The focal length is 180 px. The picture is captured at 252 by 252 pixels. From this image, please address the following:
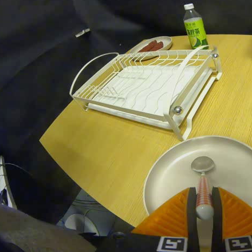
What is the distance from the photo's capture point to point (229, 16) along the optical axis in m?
0.503

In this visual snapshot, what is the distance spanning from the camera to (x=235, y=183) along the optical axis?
206mm

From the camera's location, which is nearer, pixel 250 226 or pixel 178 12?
pixel 250 226

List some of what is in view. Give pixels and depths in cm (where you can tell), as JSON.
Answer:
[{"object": "dish rack", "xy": [147, 86], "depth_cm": 48.6}, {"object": "spoon", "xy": [203, 184]}, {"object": "small tray", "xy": [152, 46], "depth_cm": 67.3}, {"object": "bottle", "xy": [195, 27], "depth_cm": 42.6}]

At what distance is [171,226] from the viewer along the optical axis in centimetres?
8.4

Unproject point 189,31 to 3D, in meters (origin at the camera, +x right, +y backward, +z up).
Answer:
(0.164, -0.446, 0.335)

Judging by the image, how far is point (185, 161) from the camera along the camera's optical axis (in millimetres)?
269

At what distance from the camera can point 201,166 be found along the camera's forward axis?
242mm

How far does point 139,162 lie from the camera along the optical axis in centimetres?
34.2

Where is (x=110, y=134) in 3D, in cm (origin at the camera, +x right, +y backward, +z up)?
(-4.1, -44.6, -2.3)

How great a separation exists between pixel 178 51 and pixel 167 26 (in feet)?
1.561

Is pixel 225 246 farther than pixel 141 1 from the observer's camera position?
No

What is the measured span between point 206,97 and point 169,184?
0.239m

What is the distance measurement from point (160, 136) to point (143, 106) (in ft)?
0.375

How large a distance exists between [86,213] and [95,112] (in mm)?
990

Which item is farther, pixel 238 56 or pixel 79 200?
pixel 79 200

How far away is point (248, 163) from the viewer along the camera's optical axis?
20.7cm

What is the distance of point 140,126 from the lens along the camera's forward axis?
1.332ft
